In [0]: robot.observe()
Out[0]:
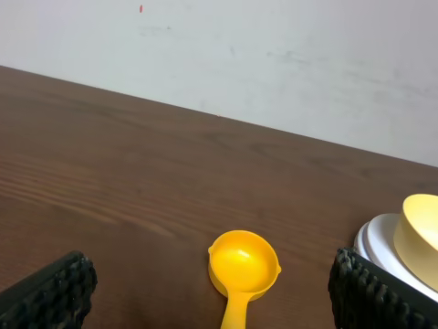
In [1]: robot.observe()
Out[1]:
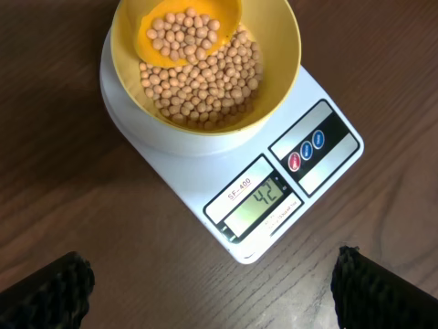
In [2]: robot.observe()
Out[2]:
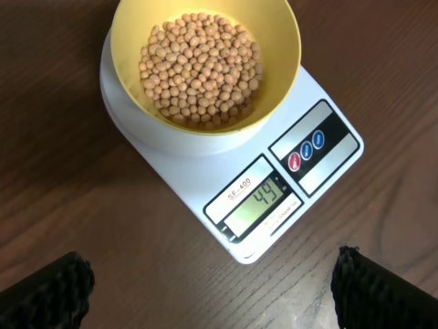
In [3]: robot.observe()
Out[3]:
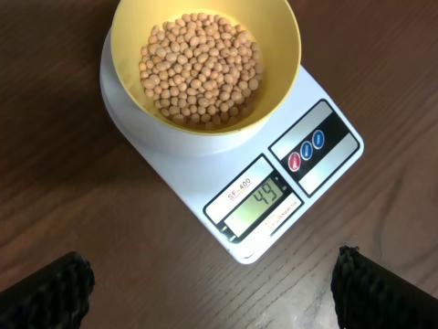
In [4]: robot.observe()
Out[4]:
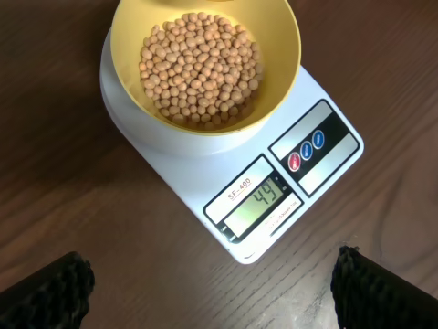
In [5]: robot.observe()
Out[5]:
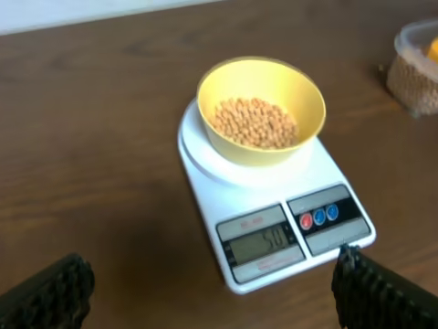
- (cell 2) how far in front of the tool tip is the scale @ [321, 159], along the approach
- 0.158 m along the approach axis.
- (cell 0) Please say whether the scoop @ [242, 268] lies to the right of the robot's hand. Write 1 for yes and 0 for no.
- 1
